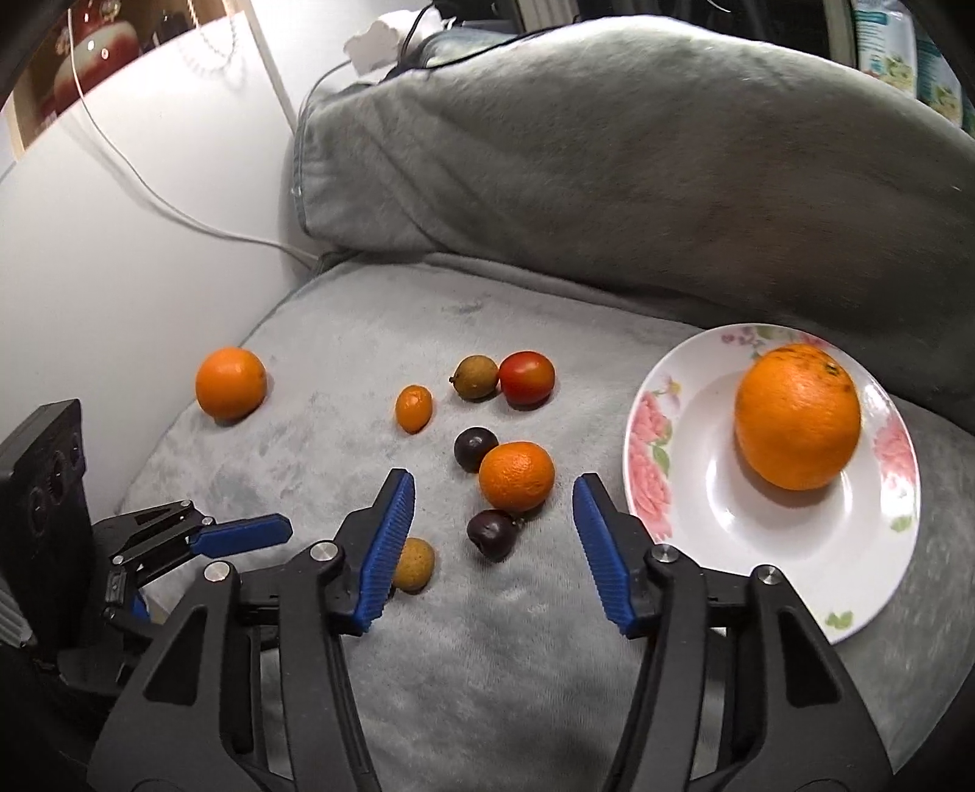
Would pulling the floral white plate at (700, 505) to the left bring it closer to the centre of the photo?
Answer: yes
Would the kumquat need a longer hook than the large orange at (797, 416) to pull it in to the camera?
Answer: yes
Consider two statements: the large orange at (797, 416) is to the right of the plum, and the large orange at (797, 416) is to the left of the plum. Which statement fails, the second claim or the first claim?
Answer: the second claim
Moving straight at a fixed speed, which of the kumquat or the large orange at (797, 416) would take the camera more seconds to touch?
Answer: the kumquat
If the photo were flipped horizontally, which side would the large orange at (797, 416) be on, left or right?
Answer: left
